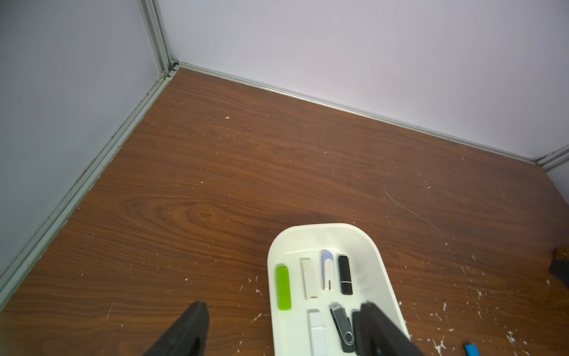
Operator: How far ahead along the tool axis is the usb flash drive seen at (342, 260) from the TCP in m?
Robot: 0.183
Operator: Determine whether the usb flash drive seen at (342, 260) is positioned to the right of the gripper in the frame. True or false?
Robot: true
